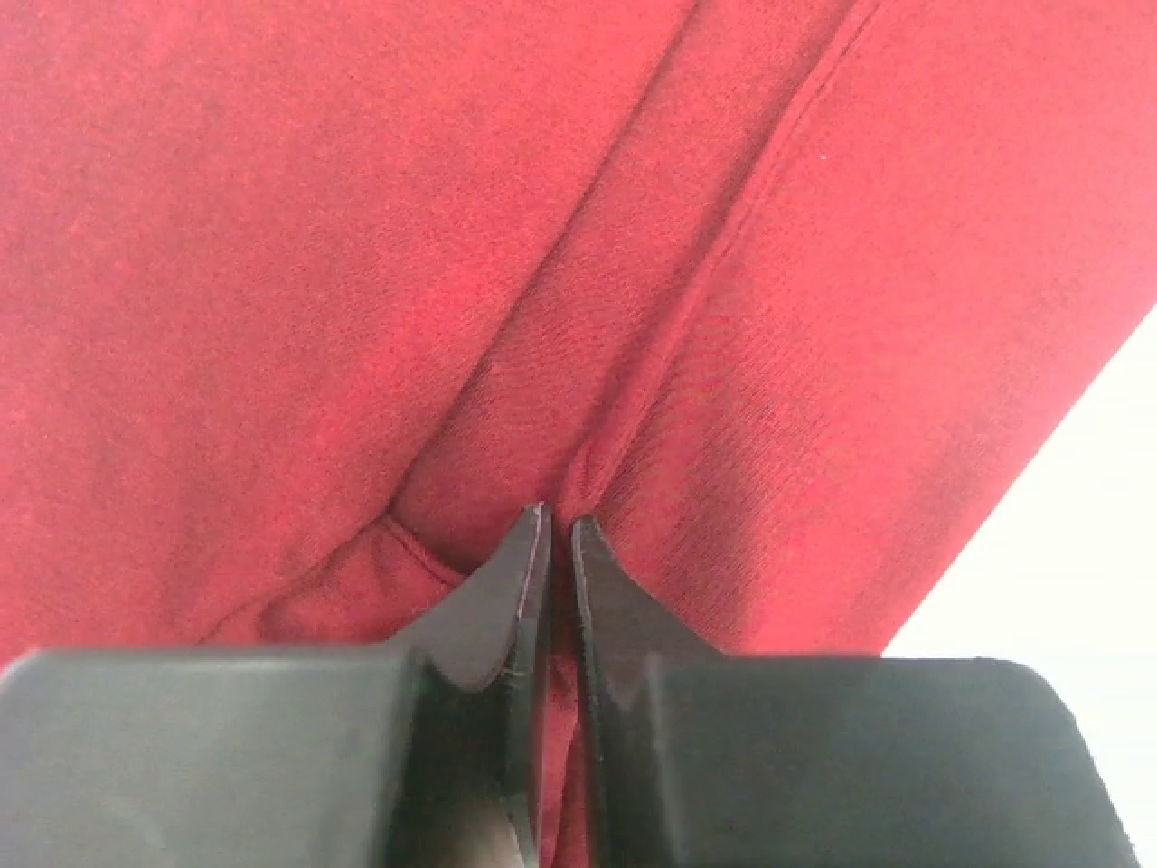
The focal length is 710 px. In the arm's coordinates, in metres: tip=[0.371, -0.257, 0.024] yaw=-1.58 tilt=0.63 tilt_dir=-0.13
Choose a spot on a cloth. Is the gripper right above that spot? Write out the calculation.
Cloth: at (749, 281)
Spot straight below the gripper: (557, 524)
Offset right in the picture: about 0.041 m
Offset up in the picture: about 0.050 m
Picture right, in the arm's axes = (cos(yaw), sin(yaw)) = (cos(-1.58), sin(-1.58)) = (-0.009, -1.000)
Picture up, in the arm's axes = (-sin(yaw), cos(yaw)) = (1.000, -0.009)
Move = offset right * picture right + offset up * picture up = 0.041 * (-0.009, -1.000) + 0.050 * (1.000, -0.009) = (0.050, -0.041) m
Target = tip + move = (0.371, -0.257) + (0.050, -0.041) = (0.421, -0.298) m
Distance to move = sqrt(0.050^2 + (-0.041)^2) = 0.065 m
Lined up (within 0.02 m)? 0.065 >= 0.02, so no
